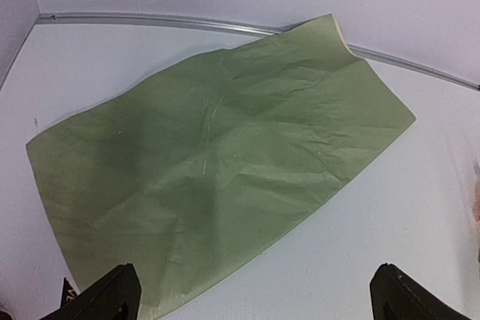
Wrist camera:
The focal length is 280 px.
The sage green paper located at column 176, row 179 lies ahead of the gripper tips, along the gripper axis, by 20.6 cm.
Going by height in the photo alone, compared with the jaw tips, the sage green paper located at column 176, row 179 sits higher.
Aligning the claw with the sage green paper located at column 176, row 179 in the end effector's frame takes 9.7 cm left and 9.3 cm down.
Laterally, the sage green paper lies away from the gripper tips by 9.7 cm left.
